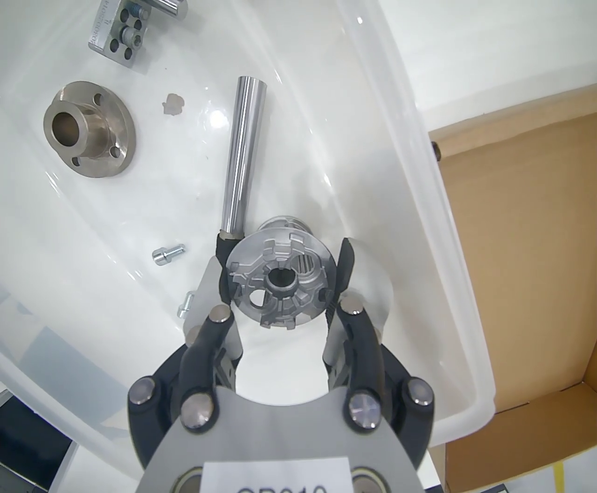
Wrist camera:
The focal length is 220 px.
Tell me which of the toothed metal hub @ x=280, y=275 and the polished rod @ x=242, y=154 is more distant from the lens. Of the pair the toothed metal hub @ x=280, y=275 and the polished rod @ x=242, y=154, the one farther out is the polished rod.
Estimate the distance that separates pixel x=160, y=376 and pixel x=353, y=379. Taking depth into account, pixel x=160, y=376 and pixel x=353, y=379 are 0.064 m apart.
Report the depth value at the round flange @ x=89, y=136. The round flange @ x=89, y=136 appears at a camera distance of 0.124 m.
Between the round flange @ x=89, y=136 and the drilled block @ x=119, y=33, what's the distance? The distance separating the round flange @ x=89, y=136 and the drilled block @ x=119, y=33 is roughly 0.058 m.
I'd like the distance from the camera to the drilled block @ x=119, y=33. From the lens, the drilled block @ x=119, y=33 is about 0.107 m away.
